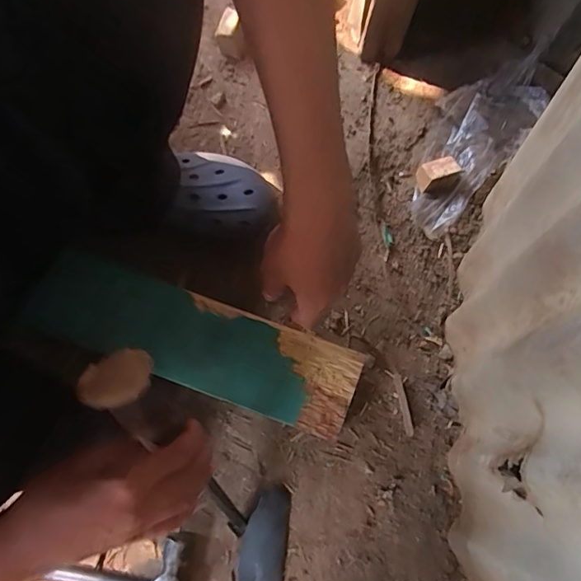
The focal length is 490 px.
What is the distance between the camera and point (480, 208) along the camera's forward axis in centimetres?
58.6

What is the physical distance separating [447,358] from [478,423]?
113 mm

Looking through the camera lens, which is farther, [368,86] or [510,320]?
[368,86]

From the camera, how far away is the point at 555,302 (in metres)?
0.326

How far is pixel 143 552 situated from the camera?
0.505 metres

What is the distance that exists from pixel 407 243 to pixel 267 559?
0.390 m

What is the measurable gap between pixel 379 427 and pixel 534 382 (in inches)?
9.26

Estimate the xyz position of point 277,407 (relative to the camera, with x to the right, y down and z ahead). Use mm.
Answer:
(-13, 119, 483)

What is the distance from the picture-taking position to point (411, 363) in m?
0.548

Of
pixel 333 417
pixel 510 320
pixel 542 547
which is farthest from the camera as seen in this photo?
pixel 333 417

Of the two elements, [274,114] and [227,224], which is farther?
[227,224]

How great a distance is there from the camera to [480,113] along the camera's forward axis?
23.78 inches

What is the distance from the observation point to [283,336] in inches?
19.59

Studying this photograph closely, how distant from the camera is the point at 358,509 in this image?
50.1cm

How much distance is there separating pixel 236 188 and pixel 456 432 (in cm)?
36.3

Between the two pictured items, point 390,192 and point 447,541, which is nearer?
point 447,541

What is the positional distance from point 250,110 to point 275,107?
34.3 cm

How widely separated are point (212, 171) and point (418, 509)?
43.0 centimetres

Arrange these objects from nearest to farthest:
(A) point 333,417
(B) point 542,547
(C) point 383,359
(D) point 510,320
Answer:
(B) point 542,547, (D) point 510,320, (A) point 333,417, (C) point 383,359

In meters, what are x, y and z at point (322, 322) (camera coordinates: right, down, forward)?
(0.038, 0.038, 0.558)

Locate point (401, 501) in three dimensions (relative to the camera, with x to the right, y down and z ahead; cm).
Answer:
(11.9, 22.7, 50.1)

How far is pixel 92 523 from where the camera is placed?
0.315 meters

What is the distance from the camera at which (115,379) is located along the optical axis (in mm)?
323
